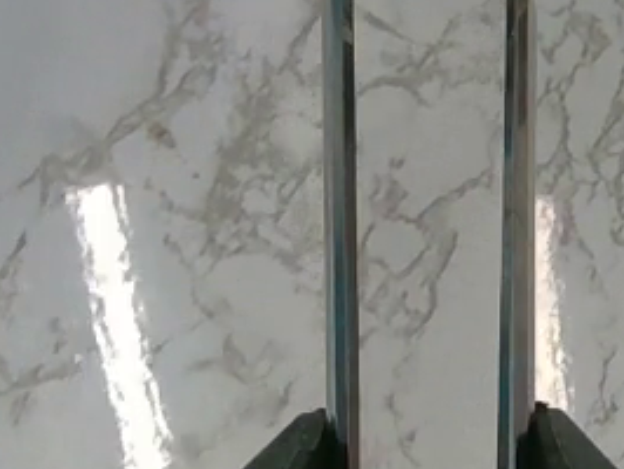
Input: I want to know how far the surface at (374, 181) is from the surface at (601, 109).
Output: About 7.0 cm
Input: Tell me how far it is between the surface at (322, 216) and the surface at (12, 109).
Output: About 8.6 cm
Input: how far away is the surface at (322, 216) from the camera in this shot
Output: About 26.4 cm
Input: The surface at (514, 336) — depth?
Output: About 26.9 cm
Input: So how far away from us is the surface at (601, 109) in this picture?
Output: About 26.3 cm
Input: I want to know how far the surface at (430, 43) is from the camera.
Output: About 26.0 cm
